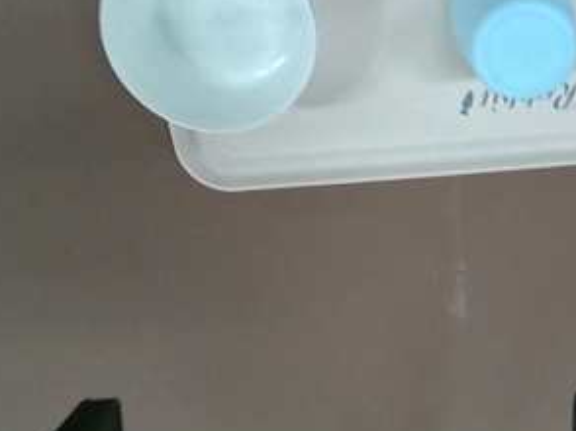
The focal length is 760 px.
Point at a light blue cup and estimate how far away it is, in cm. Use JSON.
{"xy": [514, 20], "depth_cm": 38.5}
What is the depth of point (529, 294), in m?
0.56
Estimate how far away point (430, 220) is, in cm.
53.2
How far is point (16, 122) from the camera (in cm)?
50.8
